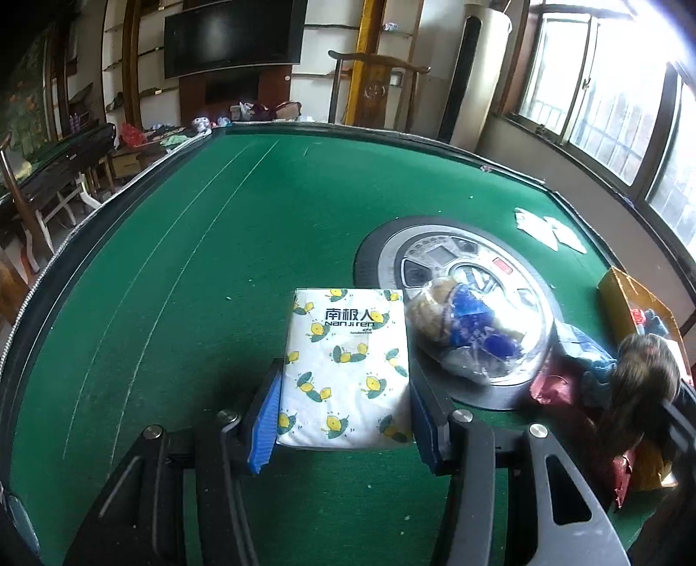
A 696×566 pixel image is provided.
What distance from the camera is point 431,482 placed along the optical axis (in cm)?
11.4

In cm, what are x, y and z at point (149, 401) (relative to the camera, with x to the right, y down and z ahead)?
(-11.4, 6.3, 11.7)

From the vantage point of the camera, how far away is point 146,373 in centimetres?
12.8

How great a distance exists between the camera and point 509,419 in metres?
0.14

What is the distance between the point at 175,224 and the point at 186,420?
0.20 metres

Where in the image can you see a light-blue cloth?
(587,353)

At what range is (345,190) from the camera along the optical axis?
30.8 cm

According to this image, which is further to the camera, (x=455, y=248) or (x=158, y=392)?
(x=455, y=248)

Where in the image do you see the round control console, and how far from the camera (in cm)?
(435, 253), 24.4 cm

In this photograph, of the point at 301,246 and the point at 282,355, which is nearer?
the point at 282,355

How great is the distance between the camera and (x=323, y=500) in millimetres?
103

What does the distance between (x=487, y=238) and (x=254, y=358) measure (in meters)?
0.28

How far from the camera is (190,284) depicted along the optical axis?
0.590 feet

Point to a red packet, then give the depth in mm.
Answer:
[553,388], 139 mm

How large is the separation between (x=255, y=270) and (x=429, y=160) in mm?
418

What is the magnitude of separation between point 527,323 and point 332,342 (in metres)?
0.19

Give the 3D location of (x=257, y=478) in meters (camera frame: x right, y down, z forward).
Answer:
(-0.043, 0.091, 0.105)

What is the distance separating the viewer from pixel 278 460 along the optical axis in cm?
11.4

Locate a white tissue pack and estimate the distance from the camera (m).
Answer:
[344, 362], 0.109 m

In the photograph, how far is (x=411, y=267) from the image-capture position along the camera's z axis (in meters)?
0.22

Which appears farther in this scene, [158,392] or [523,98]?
[523,98]
